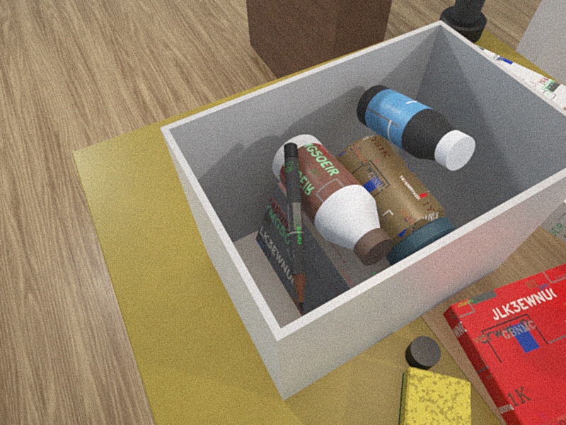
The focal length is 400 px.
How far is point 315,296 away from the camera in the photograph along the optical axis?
0.41 metres

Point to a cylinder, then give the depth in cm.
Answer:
(422, 353), 41.8 cm

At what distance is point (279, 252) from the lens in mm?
452

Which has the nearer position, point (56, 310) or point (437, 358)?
point (437, 358)

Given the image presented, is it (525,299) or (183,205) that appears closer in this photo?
(525,299)

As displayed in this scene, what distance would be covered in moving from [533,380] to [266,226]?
314mm

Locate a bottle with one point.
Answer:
(336, 201)

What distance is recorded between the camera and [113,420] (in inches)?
48.56

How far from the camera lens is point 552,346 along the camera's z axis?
415 millimetres

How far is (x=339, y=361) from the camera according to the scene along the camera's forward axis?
1.352 ft

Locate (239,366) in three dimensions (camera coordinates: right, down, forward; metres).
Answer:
(-0.048, 0.168, 0.439)

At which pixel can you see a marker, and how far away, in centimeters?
(295,219), 33.2 centimeters

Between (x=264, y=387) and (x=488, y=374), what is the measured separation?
9.04 inches

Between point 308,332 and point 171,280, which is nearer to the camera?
point 308,332

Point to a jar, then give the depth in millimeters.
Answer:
(396, 196), 360 millimeters

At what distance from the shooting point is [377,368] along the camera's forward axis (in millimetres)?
435

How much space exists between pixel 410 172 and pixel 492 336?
0.20 metres

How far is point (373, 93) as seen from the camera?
1.281 ft

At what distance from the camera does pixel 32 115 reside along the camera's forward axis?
78.00 inches

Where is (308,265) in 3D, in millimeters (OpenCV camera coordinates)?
(26, 54, 409)

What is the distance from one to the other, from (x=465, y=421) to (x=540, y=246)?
0.832 ft
